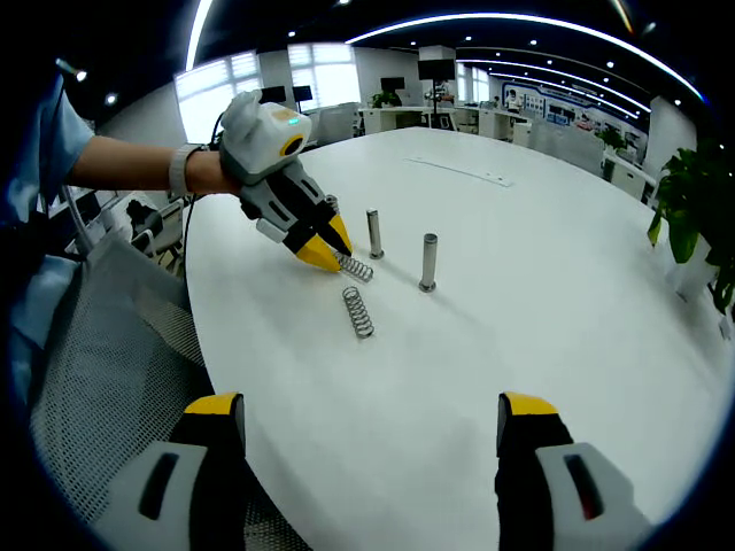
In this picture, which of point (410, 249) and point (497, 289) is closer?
point (497, 289)

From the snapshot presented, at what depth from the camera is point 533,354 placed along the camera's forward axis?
17.1cm

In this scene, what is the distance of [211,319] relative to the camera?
0.238 m

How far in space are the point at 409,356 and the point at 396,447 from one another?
7.5 centimetres

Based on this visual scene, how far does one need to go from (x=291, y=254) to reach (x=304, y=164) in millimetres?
507

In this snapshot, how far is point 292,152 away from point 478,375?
255 mm

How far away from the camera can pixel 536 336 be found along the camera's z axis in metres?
0.182

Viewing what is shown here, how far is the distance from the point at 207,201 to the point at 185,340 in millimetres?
545

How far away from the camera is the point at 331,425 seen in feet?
0.500

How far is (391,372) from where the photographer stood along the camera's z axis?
0.591 feet

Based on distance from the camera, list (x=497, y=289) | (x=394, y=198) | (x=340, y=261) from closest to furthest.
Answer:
1. (x=497, y=289)
2. (x=340, y=261)
3. (x=394, y=198)

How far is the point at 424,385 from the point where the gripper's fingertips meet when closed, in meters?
0.058

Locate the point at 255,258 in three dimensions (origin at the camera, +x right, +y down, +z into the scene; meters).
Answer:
(-0.166, -0.037, 0.316)

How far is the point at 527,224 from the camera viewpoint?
31.7cm

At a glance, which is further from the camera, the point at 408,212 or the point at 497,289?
the point at 408,212

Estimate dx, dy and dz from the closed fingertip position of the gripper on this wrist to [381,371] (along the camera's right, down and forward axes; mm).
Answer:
(4, 6, 57)

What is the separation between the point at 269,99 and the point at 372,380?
4.876 m

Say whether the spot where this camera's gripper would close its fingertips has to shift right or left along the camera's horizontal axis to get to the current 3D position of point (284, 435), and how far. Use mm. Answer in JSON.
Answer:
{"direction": "left", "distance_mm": 69}

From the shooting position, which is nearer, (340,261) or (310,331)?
(310,331)

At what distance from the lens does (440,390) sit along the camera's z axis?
16.4 centimetres

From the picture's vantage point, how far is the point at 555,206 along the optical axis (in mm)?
364

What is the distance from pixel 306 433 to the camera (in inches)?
5.83

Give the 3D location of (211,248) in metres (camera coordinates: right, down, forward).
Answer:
(-0.285, -0.064, 0.361)

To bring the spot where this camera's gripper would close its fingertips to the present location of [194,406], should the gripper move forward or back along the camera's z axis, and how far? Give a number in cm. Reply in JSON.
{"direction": "back", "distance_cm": 5.1}

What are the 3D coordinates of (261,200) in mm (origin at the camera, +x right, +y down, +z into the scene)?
(-106, -81, 206)

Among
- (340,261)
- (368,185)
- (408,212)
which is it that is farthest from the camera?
(368,185)

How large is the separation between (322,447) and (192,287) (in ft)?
0.967
